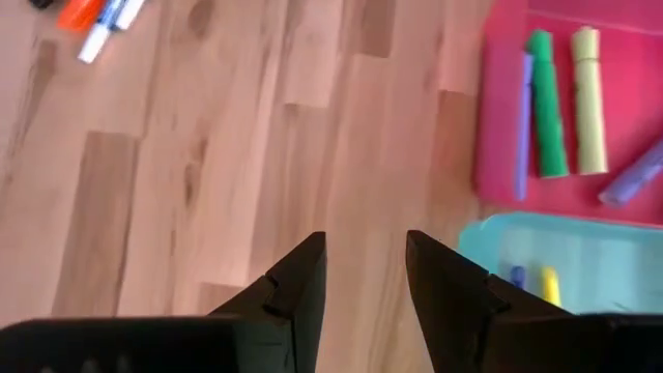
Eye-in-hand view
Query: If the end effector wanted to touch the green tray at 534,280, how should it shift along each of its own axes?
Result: right 148 mm, down 111 mm, forward 131 mm
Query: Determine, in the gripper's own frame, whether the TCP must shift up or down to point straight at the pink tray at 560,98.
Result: up
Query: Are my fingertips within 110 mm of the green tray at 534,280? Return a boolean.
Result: false
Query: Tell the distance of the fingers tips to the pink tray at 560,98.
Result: roughly 264 mm
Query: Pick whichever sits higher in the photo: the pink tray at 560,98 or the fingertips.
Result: the pink tray at 560,98
